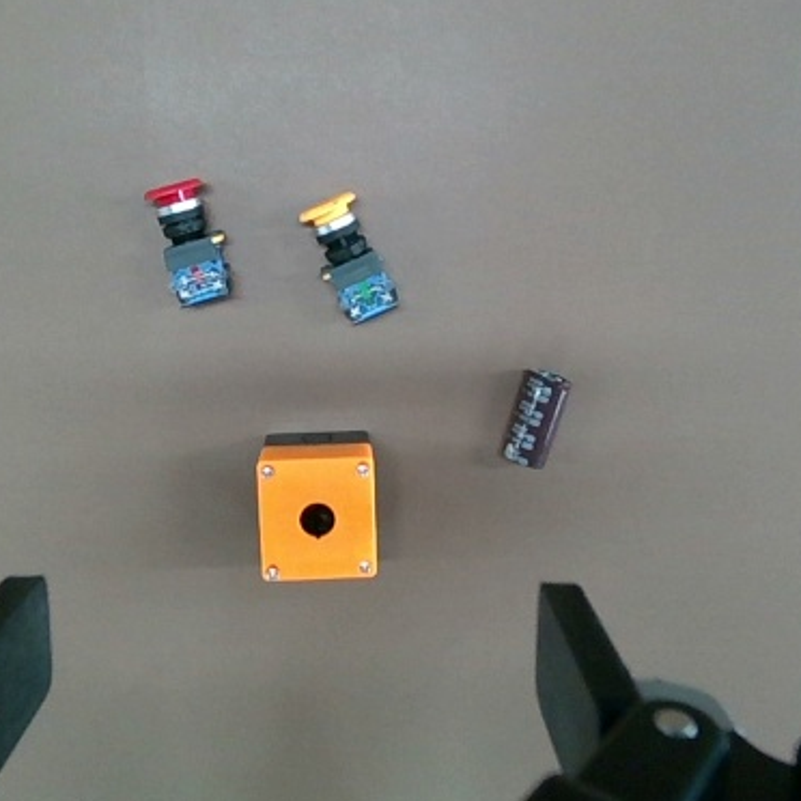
Query: Still short of the red-capped button at (181, 190) after the jaws advance 70 cm straight ahead?
A. Yes B. No
Result: B.
Query: How much should the hand move in the plane perpendicular to the gripper's axis to point right at the red-capped button at (181, 190)?
A. left 9.5 cm, then down 8.6 cm B. right 9.5 cm, then up 8.6 cm C. right 9.5 cm, then down 8.6 cm D. left 9.5 cm, then up 8.6 cm
Result: D.
